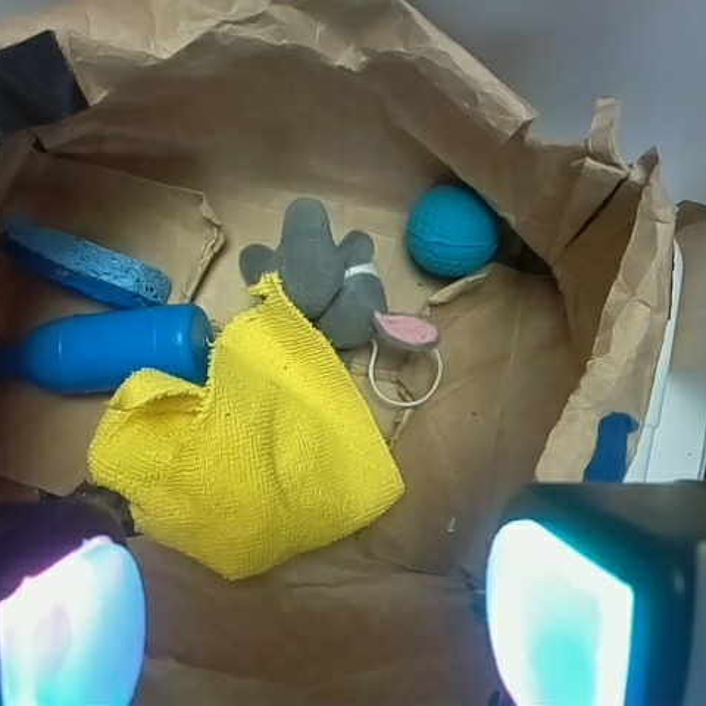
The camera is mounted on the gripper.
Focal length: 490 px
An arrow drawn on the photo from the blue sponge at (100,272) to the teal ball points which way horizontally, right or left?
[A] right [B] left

A

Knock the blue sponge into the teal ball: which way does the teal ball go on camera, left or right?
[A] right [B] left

A

